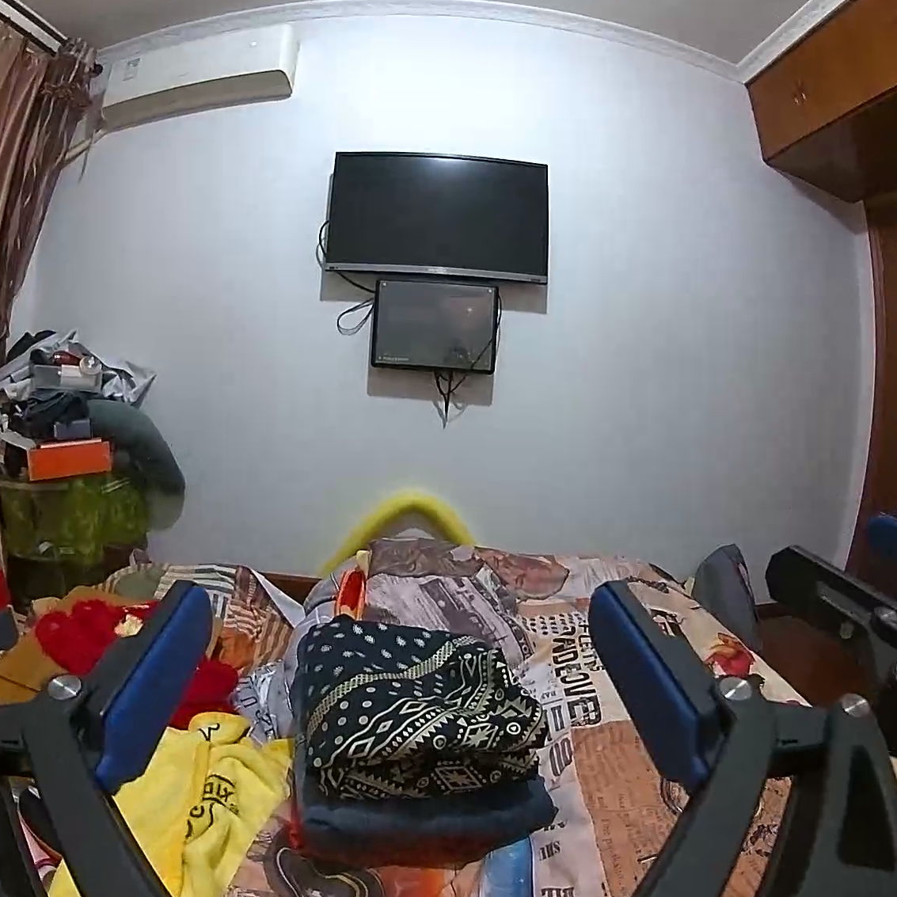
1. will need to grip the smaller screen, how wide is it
My estimate is 15.8 inches.
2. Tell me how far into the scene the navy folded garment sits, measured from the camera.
12.9 inches, roughly.
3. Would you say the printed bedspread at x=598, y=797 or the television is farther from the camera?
The television is further.
